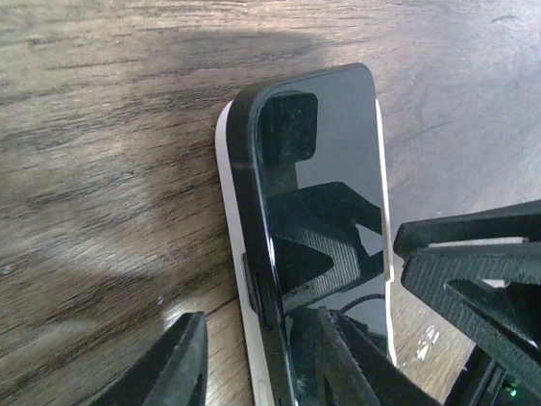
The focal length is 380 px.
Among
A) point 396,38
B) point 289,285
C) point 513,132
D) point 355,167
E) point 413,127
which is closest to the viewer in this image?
point 289,285

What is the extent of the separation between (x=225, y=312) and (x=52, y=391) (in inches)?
1.91

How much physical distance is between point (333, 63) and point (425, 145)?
0.301 ft

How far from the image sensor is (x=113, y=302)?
0.291ft

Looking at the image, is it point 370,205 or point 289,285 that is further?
point 370,205

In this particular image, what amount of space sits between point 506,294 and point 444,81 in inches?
4.98

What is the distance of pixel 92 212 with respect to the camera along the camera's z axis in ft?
0.273

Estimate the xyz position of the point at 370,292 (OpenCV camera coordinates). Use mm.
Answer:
(37, 34, 143)

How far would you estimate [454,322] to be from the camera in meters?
0.143

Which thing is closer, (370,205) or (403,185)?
(370,205)

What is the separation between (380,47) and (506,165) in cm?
23.9

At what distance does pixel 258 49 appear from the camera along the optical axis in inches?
4.49

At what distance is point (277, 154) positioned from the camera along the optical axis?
98 mm

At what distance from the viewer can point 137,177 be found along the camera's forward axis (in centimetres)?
9.0

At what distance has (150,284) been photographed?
3.75 inches

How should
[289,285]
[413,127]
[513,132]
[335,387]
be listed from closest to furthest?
[335,387], [289,285], [413,127], [513,132]

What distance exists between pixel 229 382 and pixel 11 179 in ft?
0.280

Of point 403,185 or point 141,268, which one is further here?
point 403,185

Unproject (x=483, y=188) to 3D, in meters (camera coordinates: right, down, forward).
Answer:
(0.165, -0.012, 0.293)

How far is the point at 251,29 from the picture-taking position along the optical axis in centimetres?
11.1

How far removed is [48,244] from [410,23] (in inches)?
7.25

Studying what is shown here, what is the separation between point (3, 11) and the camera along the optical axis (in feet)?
0.222

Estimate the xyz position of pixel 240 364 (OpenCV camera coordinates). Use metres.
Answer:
(-0.010, 0.052, 0.121)
